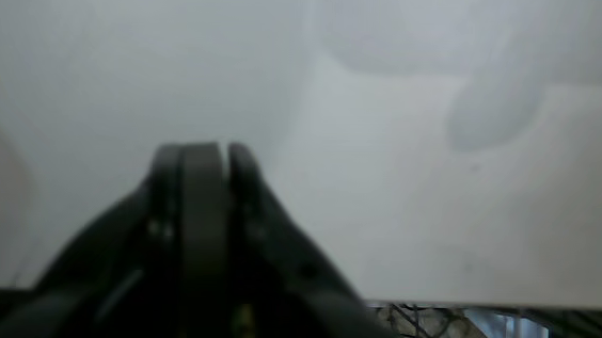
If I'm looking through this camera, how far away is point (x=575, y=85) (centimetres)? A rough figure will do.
17 centimetres
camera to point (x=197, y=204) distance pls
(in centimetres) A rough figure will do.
10 centimetres
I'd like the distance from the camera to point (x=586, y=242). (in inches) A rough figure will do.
7 inches
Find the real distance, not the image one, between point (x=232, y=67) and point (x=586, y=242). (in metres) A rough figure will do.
0.10 metres
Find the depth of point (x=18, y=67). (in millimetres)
161 millimetres
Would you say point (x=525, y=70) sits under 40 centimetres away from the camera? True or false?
True
